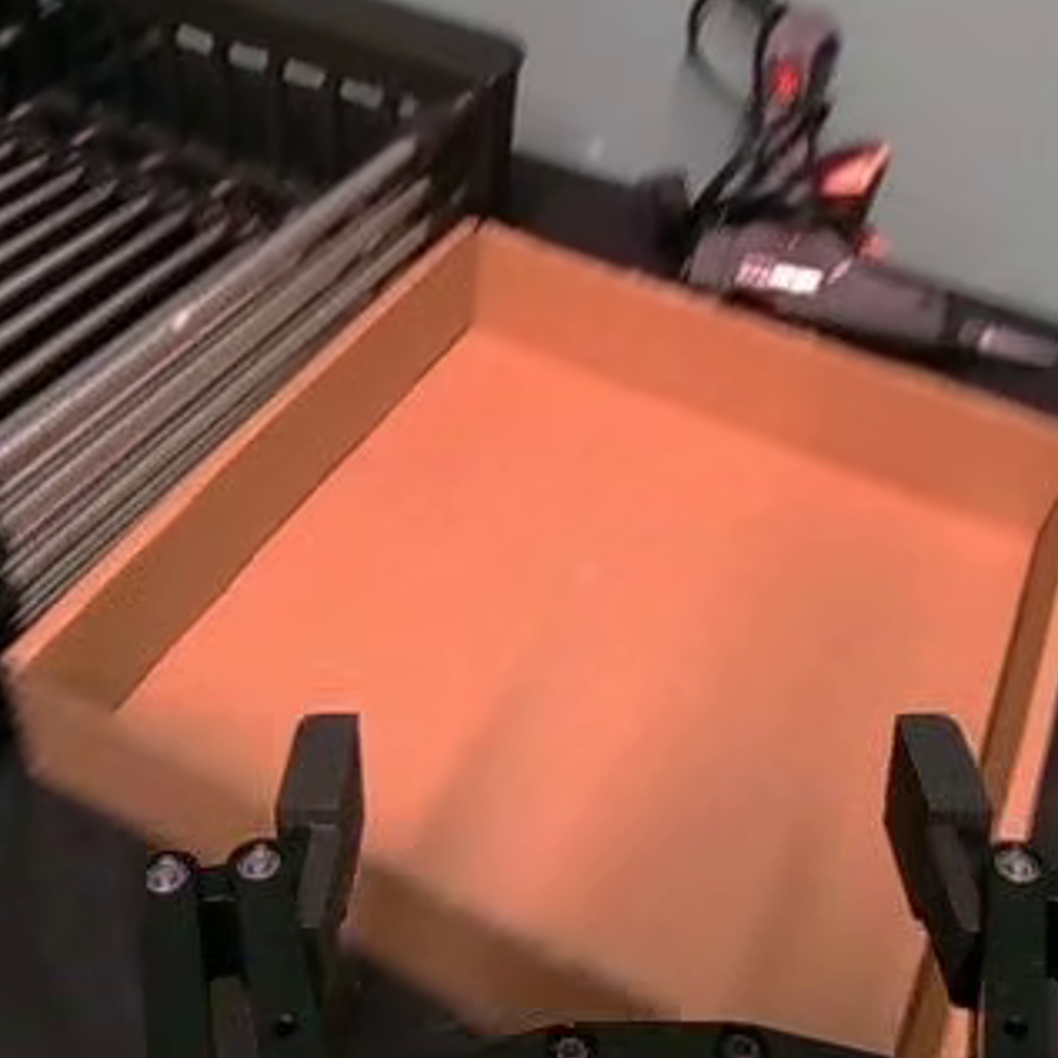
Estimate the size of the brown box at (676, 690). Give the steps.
Actual size: about 20.2 cm
Opposite edges: (155, 512), (1030, 811)
Size in pixels = sqrt((1030 - 155)^2 + (811 - 512)^2) = 925 px
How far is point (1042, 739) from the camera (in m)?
0.280
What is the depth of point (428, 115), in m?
0.384
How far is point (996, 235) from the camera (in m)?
0.466
